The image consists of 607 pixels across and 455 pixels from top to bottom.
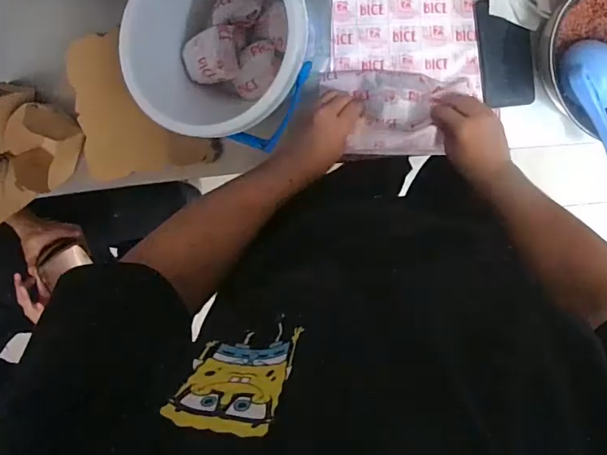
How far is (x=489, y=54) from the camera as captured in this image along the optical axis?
0.648 m

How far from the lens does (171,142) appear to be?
753mm

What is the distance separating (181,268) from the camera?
0.483 metres

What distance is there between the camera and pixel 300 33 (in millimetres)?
479

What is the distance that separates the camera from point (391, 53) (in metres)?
0.680

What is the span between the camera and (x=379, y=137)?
70.2 cm

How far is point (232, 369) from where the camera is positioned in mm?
275

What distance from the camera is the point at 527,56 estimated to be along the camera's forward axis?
2.079 ft
